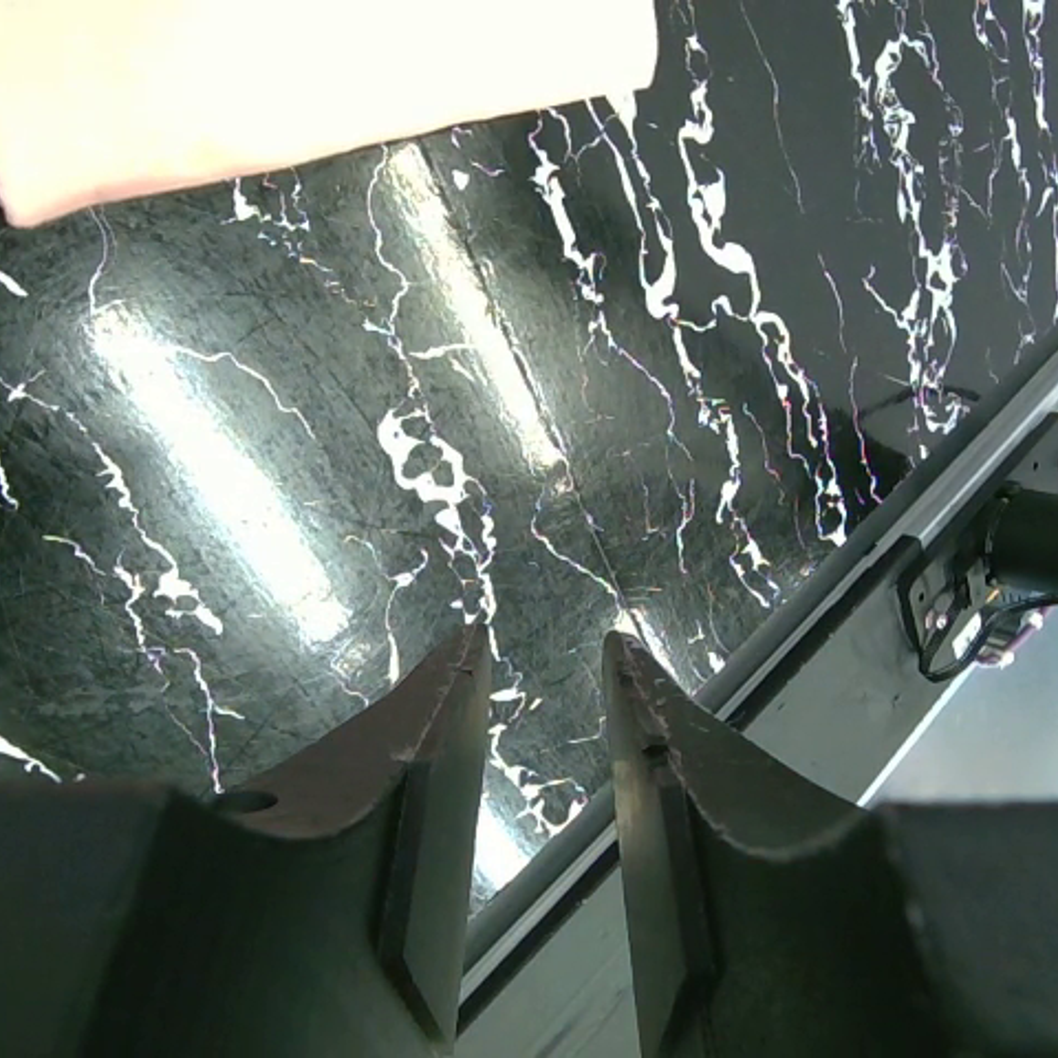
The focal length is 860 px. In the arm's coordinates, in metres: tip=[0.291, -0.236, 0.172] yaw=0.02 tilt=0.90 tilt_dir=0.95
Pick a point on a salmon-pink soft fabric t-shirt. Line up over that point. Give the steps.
Salmon-pink soft fabric t-shirt: at (100, 100)
Spot straight below the gripper: (249, 519)
Offset right in the image ≈ -0.039 m
Offset up in the image ≈ 0.112 m
Image right, in the arm's axes = (cos(yaw), sin(yaw)) = (cos(0.02), sin(0.02)) = (1.000, 0.020)
Image up, in the arm's axes = (-sin(yaw), cos(yaw)) = (-0.020, 1.000)
Move = offset right × image right + offset up × image up = -0.039 × (1.000, 0.020) + 0.112 × (-0.020, 1.000) = (-0.041, 0.111) m
Target = tip + move = (0.291, -0.236) + (-0.041, 0.111) = (0.250, -0.125) m
Length of the move = √((-0.041)² + 0.111²) = 0.118 m
Lined up to begin with (within 0.02 m)? 0.118 ≥ 0.02, so no
